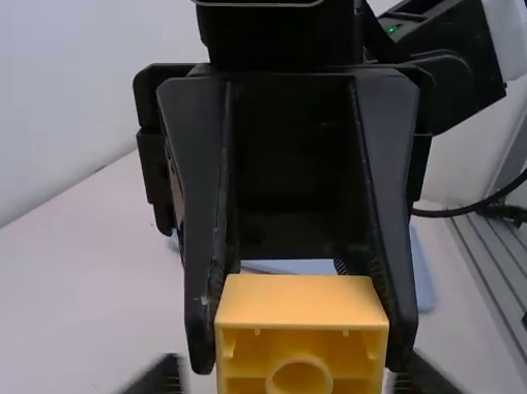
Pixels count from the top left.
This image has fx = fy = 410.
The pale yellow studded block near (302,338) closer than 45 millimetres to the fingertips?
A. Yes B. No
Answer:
A
